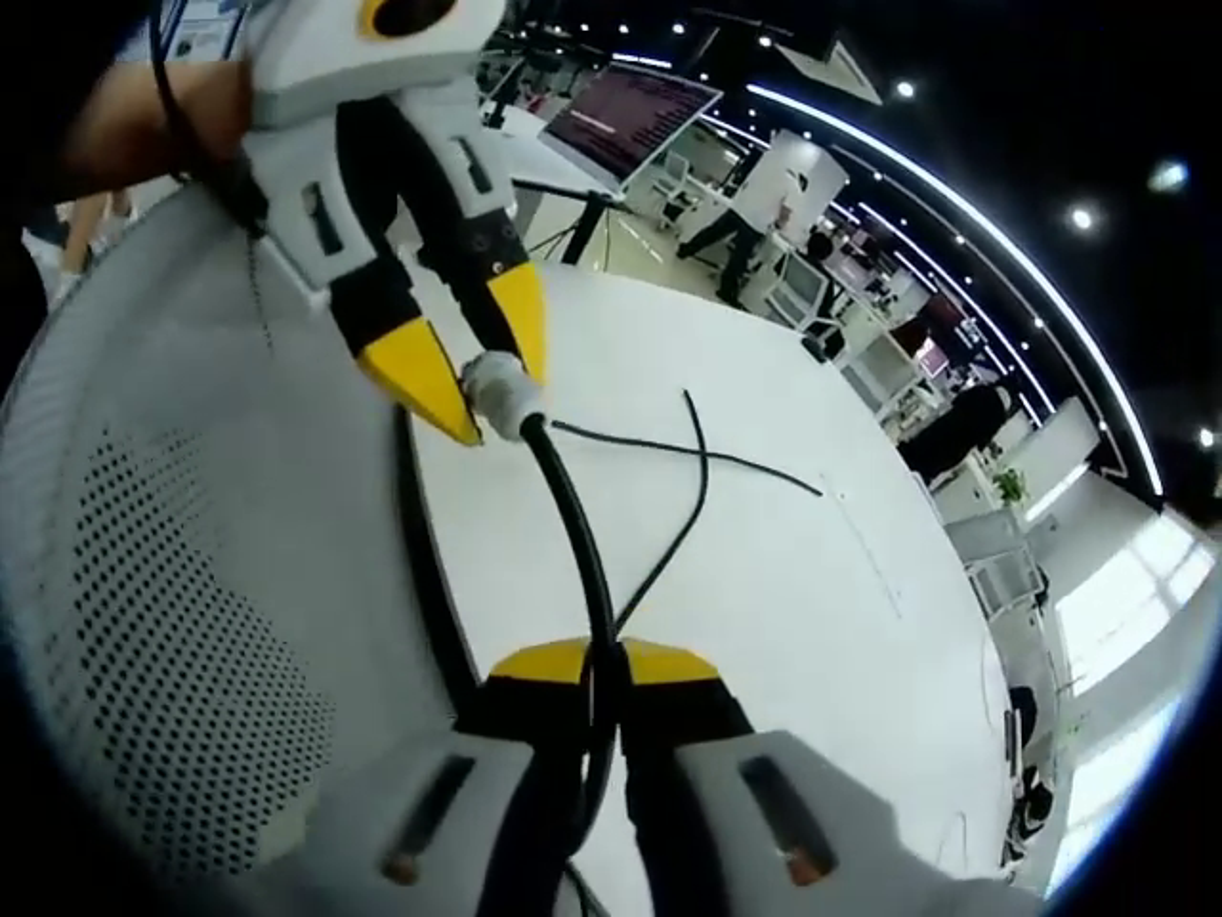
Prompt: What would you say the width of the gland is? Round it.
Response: 0.02 m.

